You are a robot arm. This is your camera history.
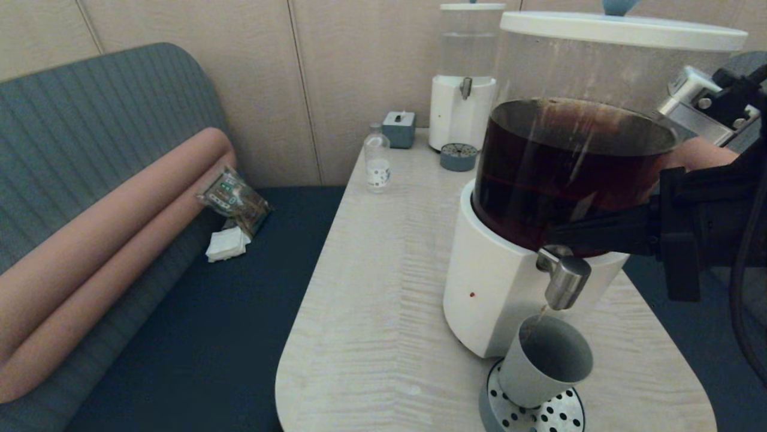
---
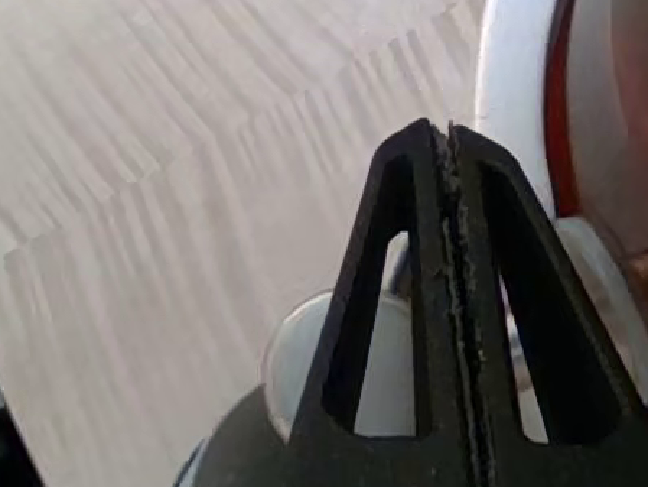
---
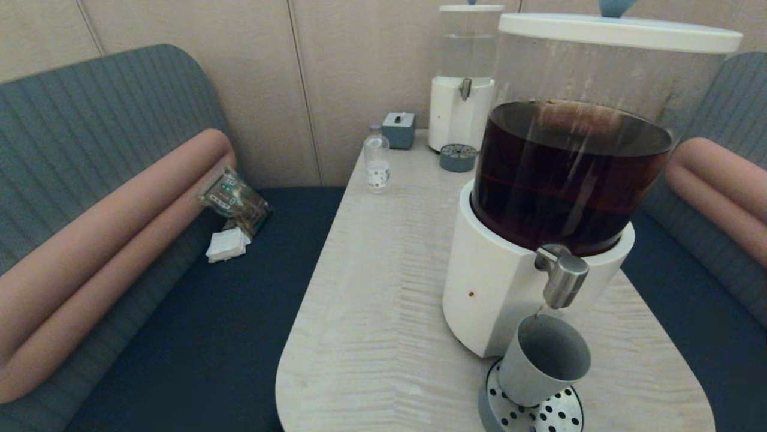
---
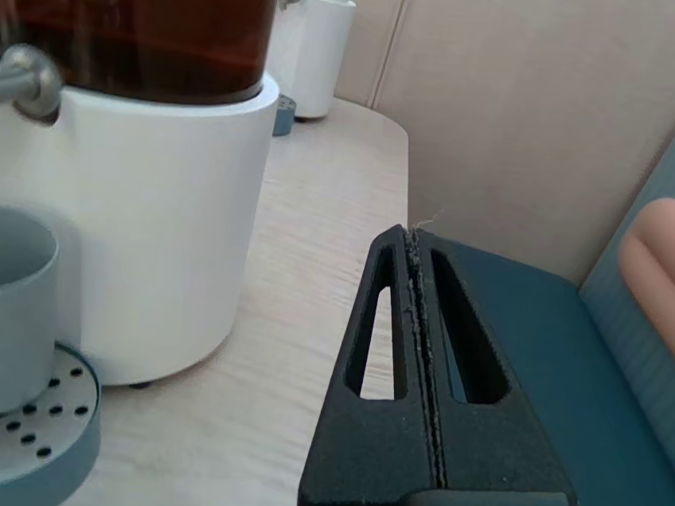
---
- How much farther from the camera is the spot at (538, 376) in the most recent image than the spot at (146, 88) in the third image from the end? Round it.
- 24 in
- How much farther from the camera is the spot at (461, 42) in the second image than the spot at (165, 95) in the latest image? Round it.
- 5 in
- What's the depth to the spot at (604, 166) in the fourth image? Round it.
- 52 in
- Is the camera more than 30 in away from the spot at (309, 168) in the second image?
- no
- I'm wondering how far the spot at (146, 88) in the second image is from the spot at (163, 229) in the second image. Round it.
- 3 in
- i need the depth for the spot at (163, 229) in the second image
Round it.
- 16 in
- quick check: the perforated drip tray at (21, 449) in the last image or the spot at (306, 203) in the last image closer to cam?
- the perforated drip tray at (21, 449) in the last image
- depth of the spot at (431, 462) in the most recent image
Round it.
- 3 in
